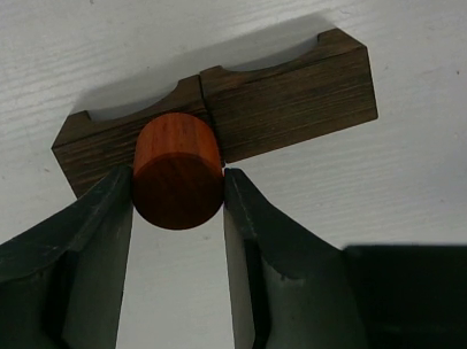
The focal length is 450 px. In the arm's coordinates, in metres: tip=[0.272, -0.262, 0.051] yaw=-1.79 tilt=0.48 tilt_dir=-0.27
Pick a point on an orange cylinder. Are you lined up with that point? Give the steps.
Orange cylinder: at (176, 170)
Where the gripper would land: (173, 199)
Offset right in the picture ≈ 0.001 m
Offset up in the picture ≈ 0.014 m
Picture right, in the arm's axes = (cos(yaw), sin(yaw)) = (cos(-1.79), sin(-1.79)) = (-0.217, -0.976)
Picture up, in the arm's axes = (-sin(yaw), cos(yaw)) = (0.976, -0.217)
Move = offset right · picture right + offset up · picture up = 0.001 · (-0.217, -0.976) + 0.014 · (0.976, -0.217) = (0.013, -0.004) m
Target = tip + move = (0.272, -0.262) + (0.013, -0.004) = (0.285, -0.266) m
Distance to move = √(0.013² + (-0.004)²) = 0.014 m
Lined up (within 0.02 m)? 0.014 < 0.02, so yes
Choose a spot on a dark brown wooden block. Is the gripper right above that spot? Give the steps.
Dark brown wooden block: at (307, 98)
Where the gripper would land: (173, 199)
Offset right in the picture ≈ 0.048 m
Offset up in the picture ≈ 0.027 m
Picture right, in the arm's axes = (cos(yaw), sin(yaw)) = (cos(-1.79), sin(-1.79)) = (-0.217, -0.976)
Picture up, in the arm's axes = (-sin(yaw), cos(yaw)) = (0.976, -0.217)
Move = offset right · picture right + offset up · picture up = 0.048 · (-0.217, -0.976) + 0.027 · (0.976, -0.217) = (0.016, -0.053) m
Target = tip + move = (0.272, -0.262) + (0.016, -0.053) = (0.288, -0.315) m
Distance to move = √(0.016² + (-0.053)²) = 0.055 m
Lined up (within 0.02 m)? 0.055 ≥ 0.02, so no
